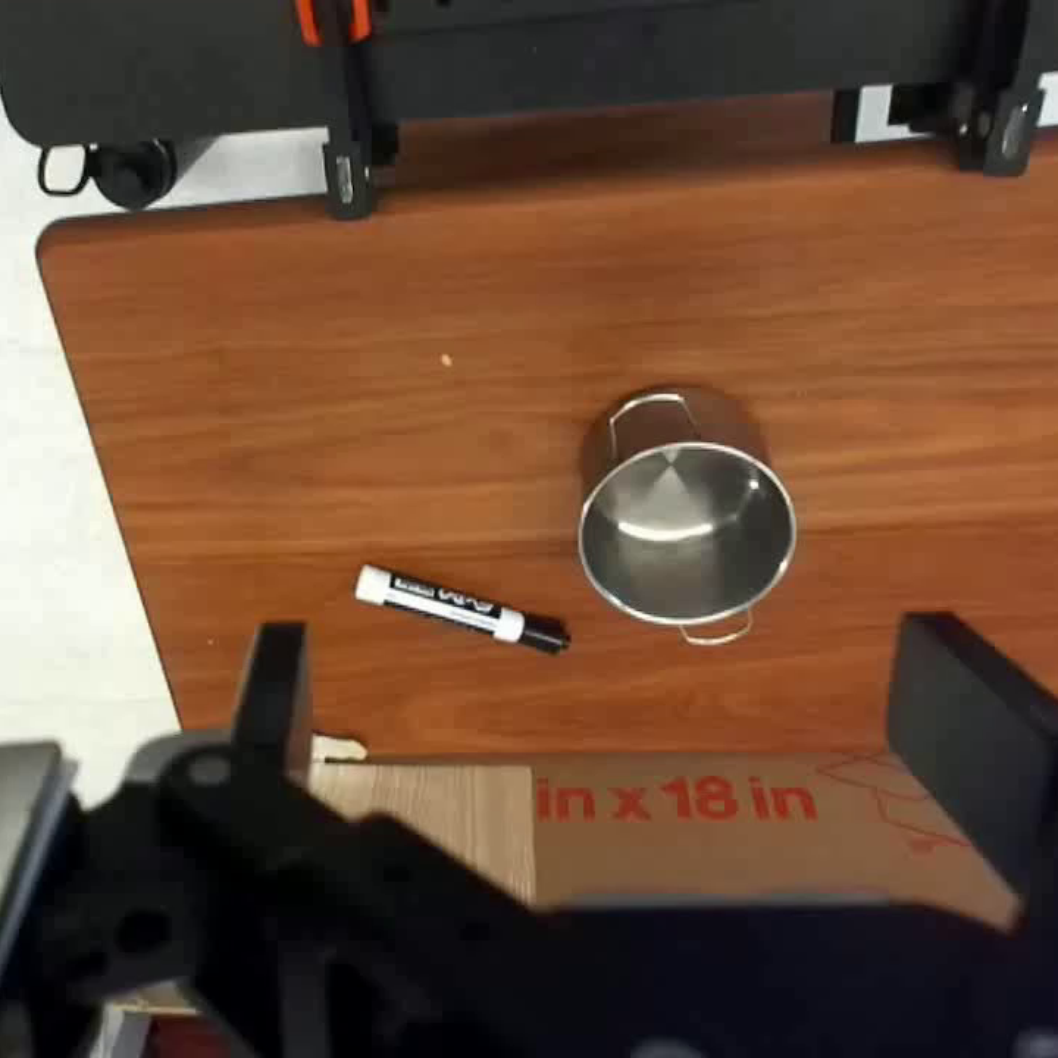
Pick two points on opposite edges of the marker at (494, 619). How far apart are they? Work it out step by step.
Real span ≈ 12.2 cm
Edge pixels: (356, 580), (569, 641)
Span in the image = √((569 - 356)² + (641 - 580)²) = 222 px
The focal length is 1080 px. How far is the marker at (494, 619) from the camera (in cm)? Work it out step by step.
Depth = focal length · real span / span in the image = 1080 · 12.2 / 222 = 59.4 cm
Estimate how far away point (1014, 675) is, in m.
0.136
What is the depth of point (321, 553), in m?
0.596
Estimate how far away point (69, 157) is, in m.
1.280
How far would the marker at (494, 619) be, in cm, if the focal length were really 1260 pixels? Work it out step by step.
Depth = focal length · real span / span in the image = 1260 · 12.2 / 222 = 69.2 cm
